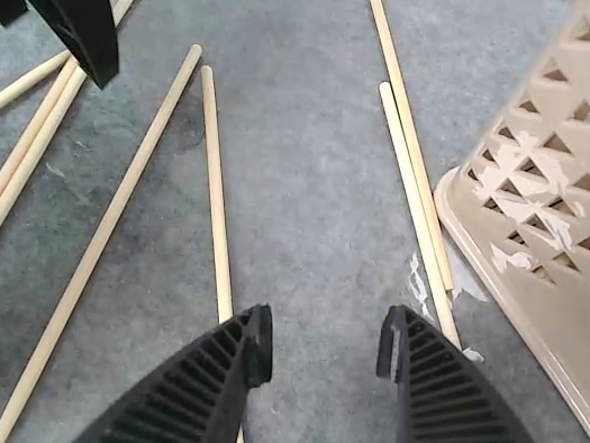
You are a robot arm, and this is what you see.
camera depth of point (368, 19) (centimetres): 26.8
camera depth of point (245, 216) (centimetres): 22.3
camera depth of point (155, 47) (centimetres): 25.1
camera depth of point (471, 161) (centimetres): 20.5
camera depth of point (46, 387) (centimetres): 19.3
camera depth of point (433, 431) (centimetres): 8.5
